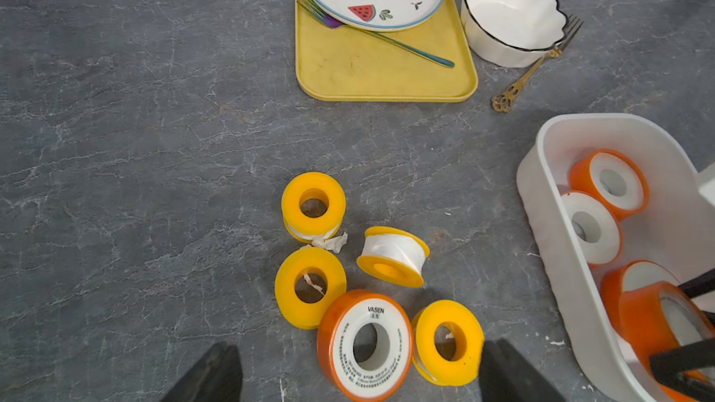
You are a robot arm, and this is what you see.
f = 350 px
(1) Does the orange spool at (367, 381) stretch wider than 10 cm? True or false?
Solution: false
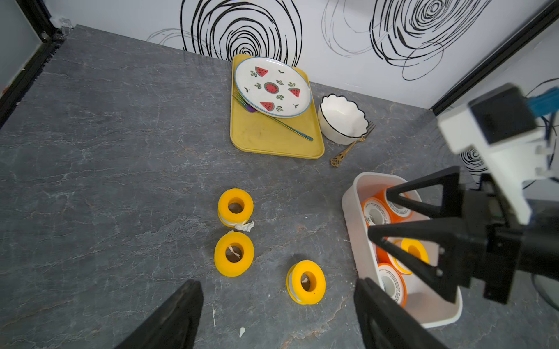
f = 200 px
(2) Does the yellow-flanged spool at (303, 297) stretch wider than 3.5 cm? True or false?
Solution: true
